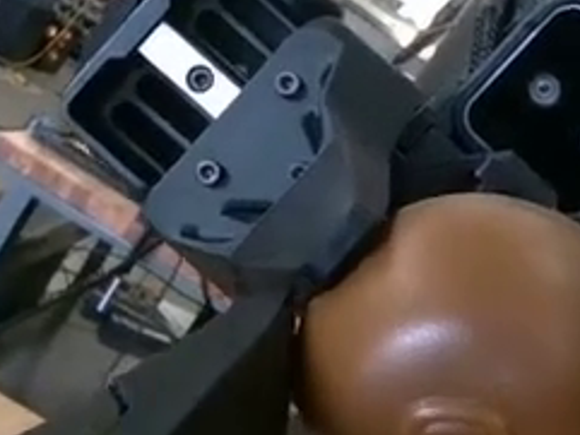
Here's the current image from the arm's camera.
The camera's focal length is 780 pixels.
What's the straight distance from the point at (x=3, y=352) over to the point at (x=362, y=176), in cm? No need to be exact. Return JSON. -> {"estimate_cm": 233}
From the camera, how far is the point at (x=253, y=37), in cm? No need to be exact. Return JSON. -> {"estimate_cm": 18}
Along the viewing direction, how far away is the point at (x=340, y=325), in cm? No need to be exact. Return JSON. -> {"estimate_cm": 10}
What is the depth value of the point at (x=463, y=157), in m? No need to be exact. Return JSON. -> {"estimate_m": 0.19}
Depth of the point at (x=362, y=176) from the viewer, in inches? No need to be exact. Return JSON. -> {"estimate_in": 5}
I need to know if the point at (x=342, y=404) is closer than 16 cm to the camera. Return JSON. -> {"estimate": true}
